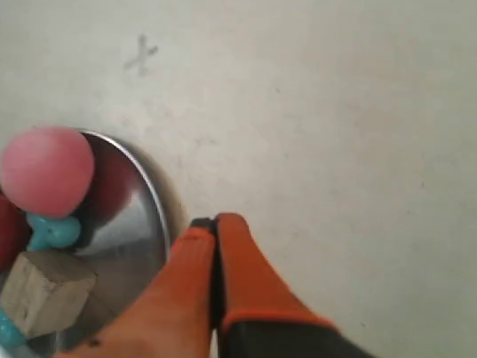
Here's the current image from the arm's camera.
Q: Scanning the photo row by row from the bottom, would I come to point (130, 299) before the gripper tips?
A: Yes.
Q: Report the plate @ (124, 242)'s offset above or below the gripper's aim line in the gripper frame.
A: Down 0.154 m.
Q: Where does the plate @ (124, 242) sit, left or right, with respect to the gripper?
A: Left.
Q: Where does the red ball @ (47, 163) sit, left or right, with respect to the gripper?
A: Left.
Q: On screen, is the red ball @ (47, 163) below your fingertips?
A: No.
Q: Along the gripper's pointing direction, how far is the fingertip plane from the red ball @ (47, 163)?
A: 0.229 m.
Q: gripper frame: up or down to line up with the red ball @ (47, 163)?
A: Down.
